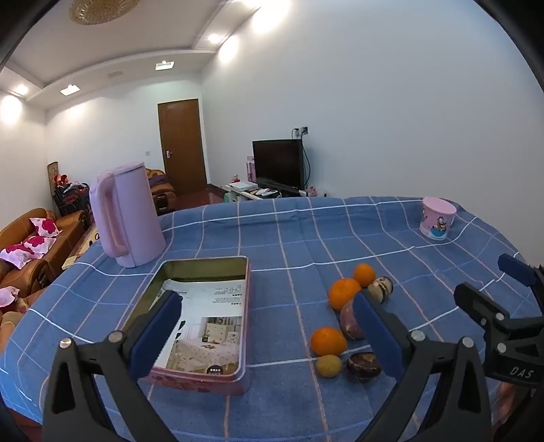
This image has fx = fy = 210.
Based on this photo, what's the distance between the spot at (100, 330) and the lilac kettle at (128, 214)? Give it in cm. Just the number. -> 23.4
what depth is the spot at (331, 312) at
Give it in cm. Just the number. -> 25.8
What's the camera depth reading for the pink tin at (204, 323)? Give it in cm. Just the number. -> 25.5
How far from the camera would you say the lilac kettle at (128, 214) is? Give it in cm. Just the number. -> 35.4
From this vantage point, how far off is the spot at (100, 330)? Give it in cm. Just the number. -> 21.7
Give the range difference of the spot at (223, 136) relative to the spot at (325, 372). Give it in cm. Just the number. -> 298.4
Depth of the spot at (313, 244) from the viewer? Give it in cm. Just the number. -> 43.1
